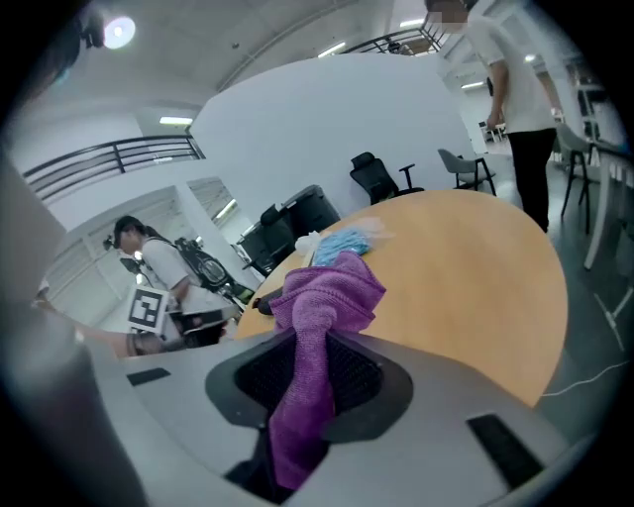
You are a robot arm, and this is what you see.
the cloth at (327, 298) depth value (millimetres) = 105
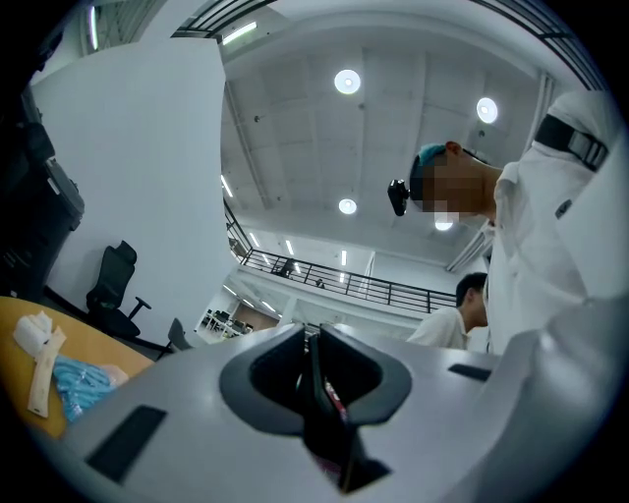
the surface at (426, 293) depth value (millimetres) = 3770
